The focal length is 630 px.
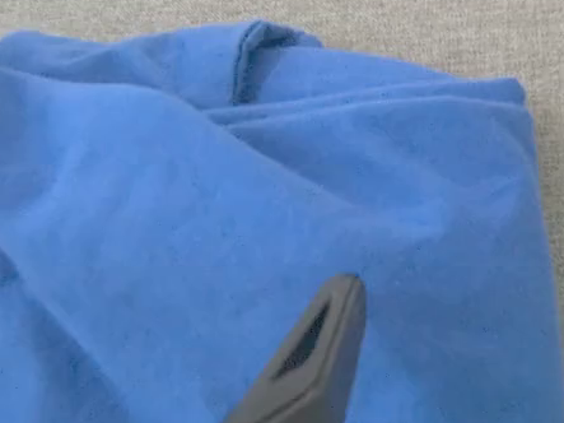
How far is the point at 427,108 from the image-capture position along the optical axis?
0.456ft

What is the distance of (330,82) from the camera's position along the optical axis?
0.163m

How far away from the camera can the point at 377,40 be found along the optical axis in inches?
7.27

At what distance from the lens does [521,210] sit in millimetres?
130

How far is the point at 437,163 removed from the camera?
136 mm

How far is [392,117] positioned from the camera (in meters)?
0.140

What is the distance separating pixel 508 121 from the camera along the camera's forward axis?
0.455 feet

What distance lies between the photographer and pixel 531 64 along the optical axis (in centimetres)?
16.0

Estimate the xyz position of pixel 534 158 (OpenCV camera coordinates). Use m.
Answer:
(0.058, -0.013, 0.141)

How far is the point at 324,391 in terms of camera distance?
85 mm
